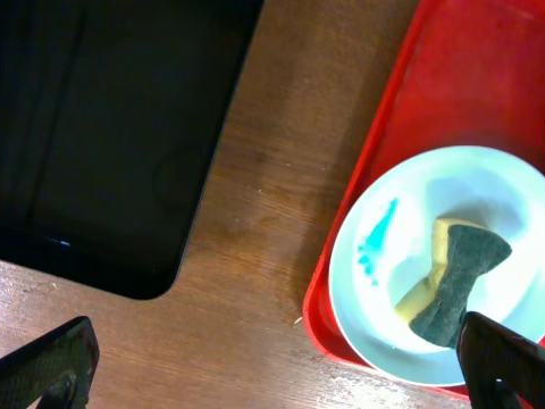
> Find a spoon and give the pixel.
I don't see any spoon in this image.
